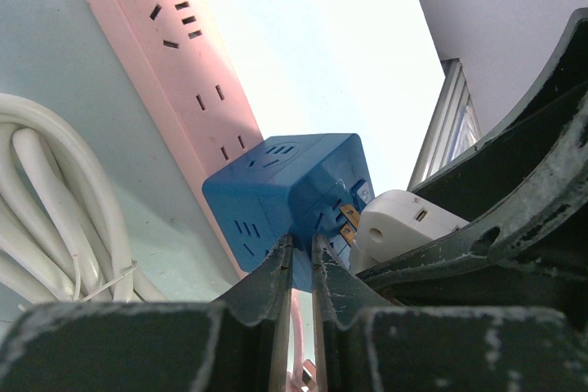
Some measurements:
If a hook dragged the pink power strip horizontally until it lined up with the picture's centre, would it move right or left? right
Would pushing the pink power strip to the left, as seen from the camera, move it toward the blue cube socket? no
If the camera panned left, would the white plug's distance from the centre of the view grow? yes
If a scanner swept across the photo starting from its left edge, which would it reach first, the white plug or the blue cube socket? the blue cube socket
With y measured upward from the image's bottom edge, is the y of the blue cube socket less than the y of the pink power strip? yes
